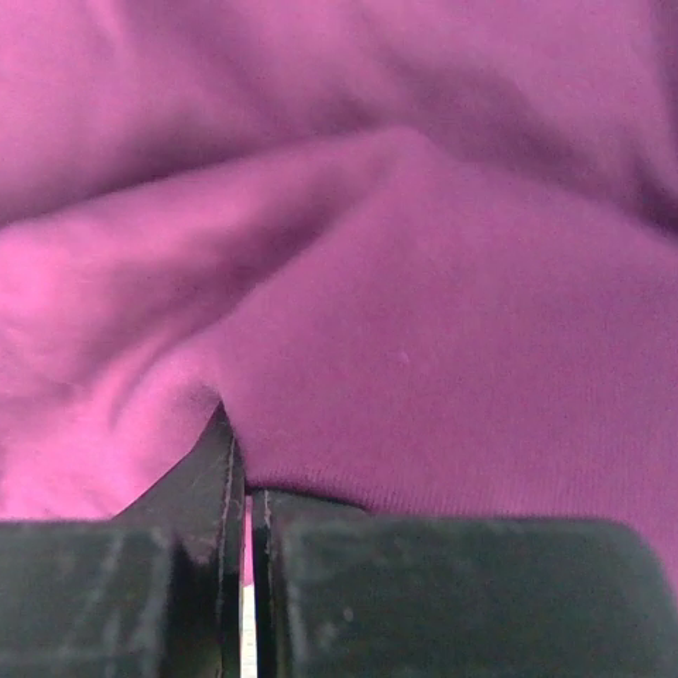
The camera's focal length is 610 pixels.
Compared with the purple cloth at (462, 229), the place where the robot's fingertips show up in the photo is lower.
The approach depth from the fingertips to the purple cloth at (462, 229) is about 62 millimeters.
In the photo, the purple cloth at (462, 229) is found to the right of the gripper.
